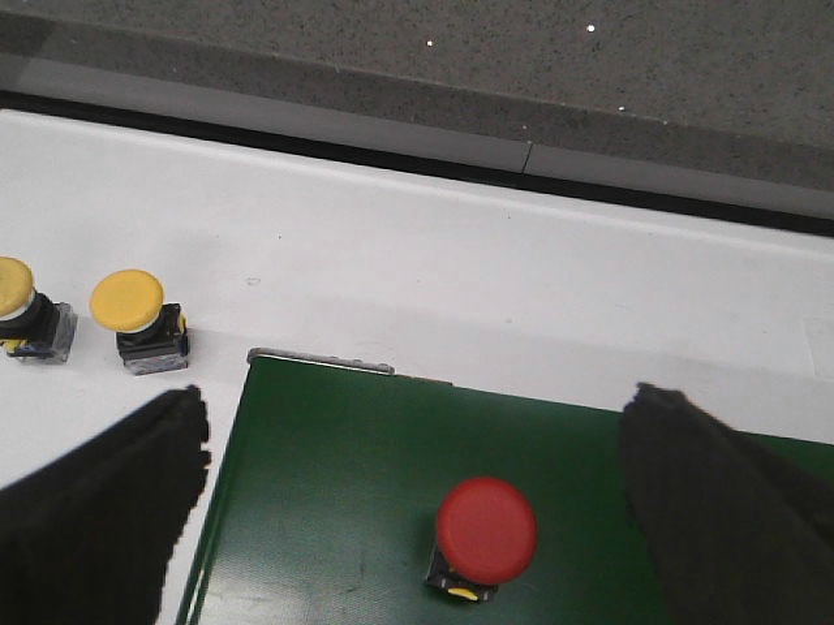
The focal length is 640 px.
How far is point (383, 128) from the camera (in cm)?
47.4
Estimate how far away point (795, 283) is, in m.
0.482
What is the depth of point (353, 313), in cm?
44.0
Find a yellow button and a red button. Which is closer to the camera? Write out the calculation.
Yellow button: at (125, 302), depth ≈ 35.0 cm
Red button: at (485, 517), depth ≈ 24.9 cm
Depths: 24.9 < 35.0
Closer: red button
